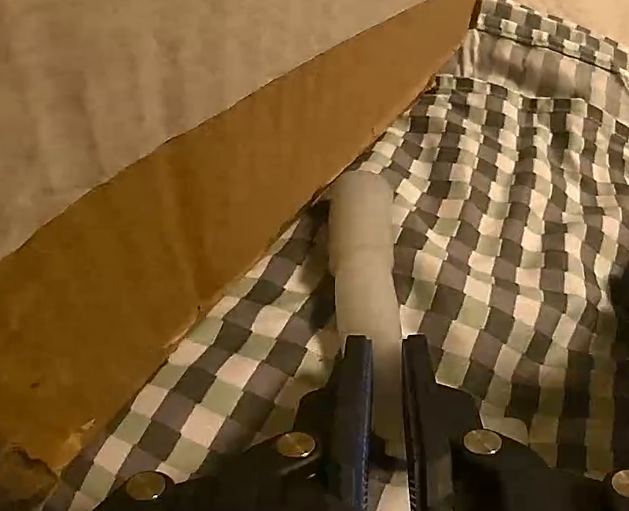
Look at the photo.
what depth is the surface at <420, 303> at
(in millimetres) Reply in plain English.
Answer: Its depth is about 152 millimeters.
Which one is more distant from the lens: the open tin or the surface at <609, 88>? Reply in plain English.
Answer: This image doesn't seem to have an open tin in it.
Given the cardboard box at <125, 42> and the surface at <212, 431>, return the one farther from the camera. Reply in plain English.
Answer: The surface at <212, 431> lies farther out.
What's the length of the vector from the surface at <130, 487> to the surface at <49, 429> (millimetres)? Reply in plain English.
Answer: Around 18 millimeters.
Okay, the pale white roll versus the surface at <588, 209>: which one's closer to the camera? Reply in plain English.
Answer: The pale white roll, it seems.
